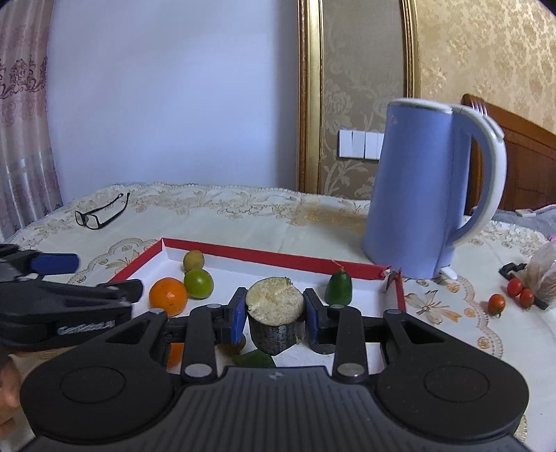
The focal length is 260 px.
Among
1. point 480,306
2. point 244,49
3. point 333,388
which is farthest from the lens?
point 244,49

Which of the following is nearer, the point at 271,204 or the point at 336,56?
the point at 271,204

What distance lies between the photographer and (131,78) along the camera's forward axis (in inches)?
31.40

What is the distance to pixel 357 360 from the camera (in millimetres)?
60

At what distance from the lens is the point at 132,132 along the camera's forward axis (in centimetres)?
89.8

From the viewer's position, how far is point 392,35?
0.609 metres

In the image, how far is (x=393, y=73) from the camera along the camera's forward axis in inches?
26.37

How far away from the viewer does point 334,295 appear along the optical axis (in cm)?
26.6

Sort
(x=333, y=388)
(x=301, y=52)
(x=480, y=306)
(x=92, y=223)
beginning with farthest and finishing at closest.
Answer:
1. (x=301, y=52)
2. (x=92, y=223)
3. (x=480, y=306)
4. (x=333, y=388)

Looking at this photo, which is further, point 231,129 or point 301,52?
point 231,129

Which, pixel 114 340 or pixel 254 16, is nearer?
pixel 114 340

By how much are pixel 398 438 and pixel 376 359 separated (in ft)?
0.576

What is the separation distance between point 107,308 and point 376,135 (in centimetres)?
85.1

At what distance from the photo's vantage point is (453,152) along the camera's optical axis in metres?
0.243

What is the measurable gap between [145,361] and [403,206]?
31.4 centimetres

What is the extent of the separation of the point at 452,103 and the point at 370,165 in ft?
1.444

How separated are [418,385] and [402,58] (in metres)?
0.932

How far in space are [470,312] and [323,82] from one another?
2.428 ft

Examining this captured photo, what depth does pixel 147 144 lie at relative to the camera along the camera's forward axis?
3.008 ft

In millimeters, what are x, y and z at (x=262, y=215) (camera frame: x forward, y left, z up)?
(506, 24, 33)

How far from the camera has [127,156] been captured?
939 mm

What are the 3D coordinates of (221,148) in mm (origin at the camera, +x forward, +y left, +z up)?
(912, 196, 307)

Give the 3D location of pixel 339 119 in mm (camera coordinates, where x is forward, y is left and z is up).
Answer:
(756, -205, 358)
